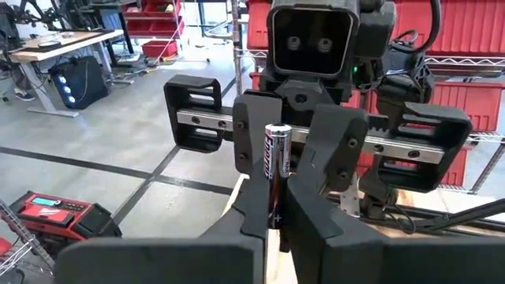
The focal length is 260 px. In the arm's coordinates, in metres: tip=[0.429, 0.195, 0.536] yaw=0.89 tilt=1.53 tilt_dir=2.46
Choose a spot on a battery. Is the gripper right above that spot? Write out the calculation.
Battery: at (275, 161)
Where the gripper would land: (278, 189)
Offset right in the picture ≈ -0.001 m
Offset up in the picture ≈ 0.001 m
Picture right, in the arm's axes = (cos(yaw), sin(yaw)) = (cos(0.89), sin(0.89)) = (0.629, 0.777)
Picture up, in the arm's axes = (-sin(yaw), cos(yaw)) = (-0.777, 0.629)
Move = offset right × picture right + offset up × picture up = -0.001 × (0.629, 0.777) + 0.001 × (-0.777, 0.629) = (-0.001, 0.000) m
New position = tip + move = (0.429, 0.195) + (-0.001, 0.000) = (0.428, 0.195) m
Distance to move = √((-0.001)² + 0.000²) = 0.001 m
Lined up (within 0.02 m)? 0.001 < 0.02, so yes
